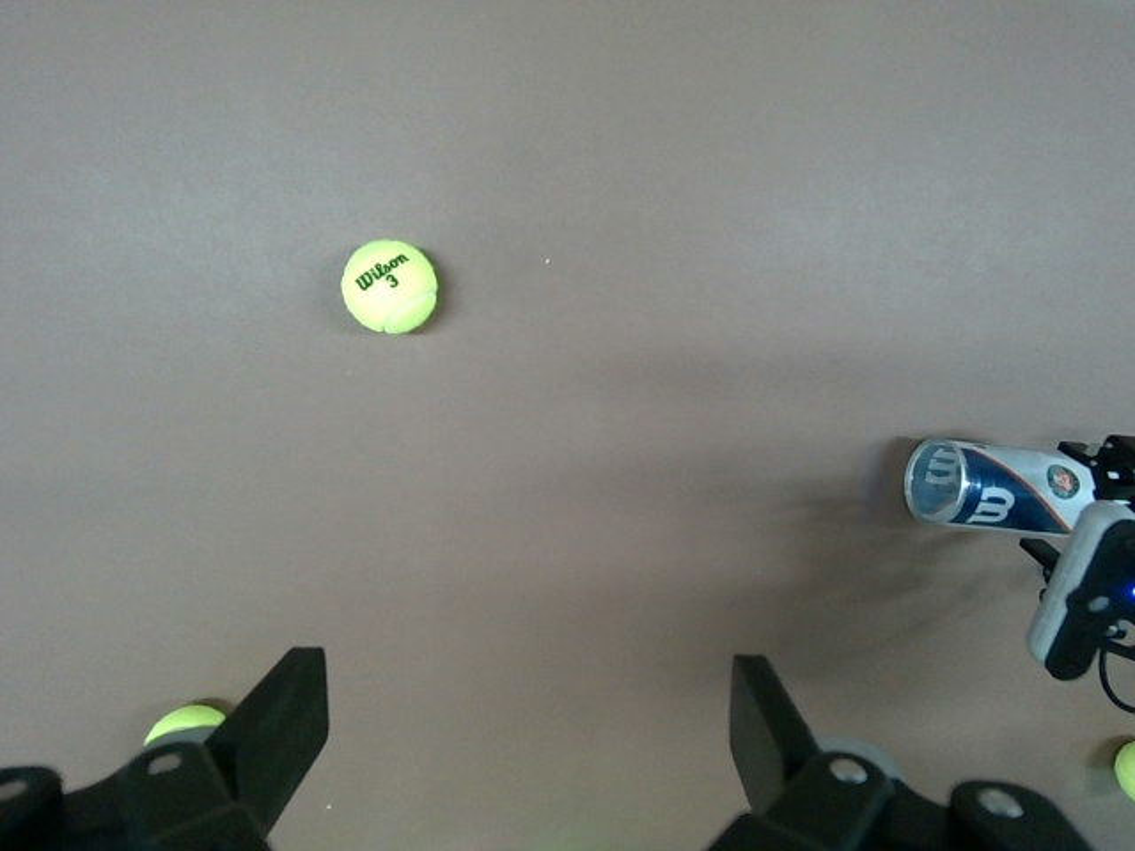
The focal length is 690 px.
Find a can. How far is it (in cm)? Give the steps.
Position in the image: (963, 483)
Edges: (994, 527), (1004, 448)
Apparent size = √((1004 − 994)² + (527 − 448)²) = 80 px
Physical size ≈ 6.6 cm
Distance = focal length × physical size ÷ apparent size = 690 × 6.6 ÷ 80 = 56.9 cm
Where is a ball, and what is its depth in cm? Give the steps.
Position in the image: (387, 275)
Edges: (343, 280), (434, 292)
Apparent size = √((434 − 343)² + (292 − 280)²) = 92 px
Physical size ≈ 6.5 cm
Distance = focal length × physical size ÷ apparent size = 690 × 6.5 ÷ 92 = 48.8 cm
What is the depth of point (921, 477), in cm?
59.7
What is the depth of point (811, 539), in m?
0.631
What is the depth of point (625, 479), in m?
0.600
